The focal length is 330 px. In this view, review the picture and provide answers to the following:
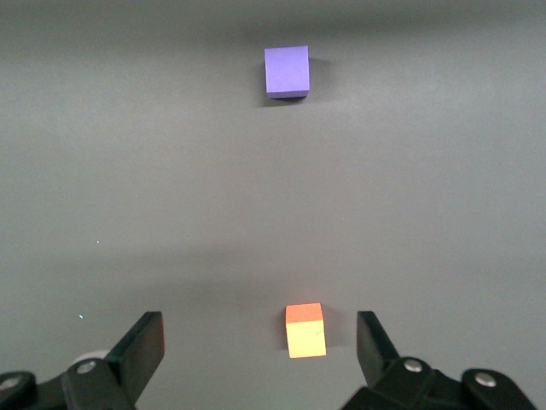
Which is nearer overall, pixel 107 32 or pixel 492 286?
pixel 107 32

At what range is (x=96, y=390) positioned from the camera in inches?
3.66

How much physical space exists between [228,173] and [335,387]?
0.44m

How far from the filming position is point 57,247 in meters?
0.59

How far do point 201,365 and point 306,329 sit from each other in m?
0.23

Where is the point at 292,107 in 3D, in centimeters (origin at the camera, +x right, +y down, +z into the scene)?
(2.7, -15.8, 52.8)

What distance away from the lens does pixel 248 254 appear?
0.57 meters

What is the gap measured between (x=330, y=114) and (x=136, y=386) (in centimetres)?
47.9

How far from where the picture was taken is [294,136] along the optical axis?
0.54 m

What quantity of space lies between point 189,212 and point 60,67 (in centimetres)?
31.2

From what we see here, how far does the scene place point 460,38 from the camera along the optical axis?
1.641ft

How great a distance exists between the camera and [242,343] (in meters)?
0.60

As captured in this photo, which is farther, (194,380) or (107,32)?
(194,380)

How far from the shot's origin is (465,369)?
23.35 inches

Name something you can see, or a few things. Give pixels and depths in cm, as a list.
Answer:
- purple block [285,71]: 46.7 cm
- orange block [305,331]: 53.5 cm

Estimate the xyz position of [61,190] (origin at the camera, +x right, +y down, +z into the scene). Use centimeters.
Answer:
(-37.0, -2.8, 56.7)

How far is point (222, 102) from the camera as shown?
53.1 centimetres
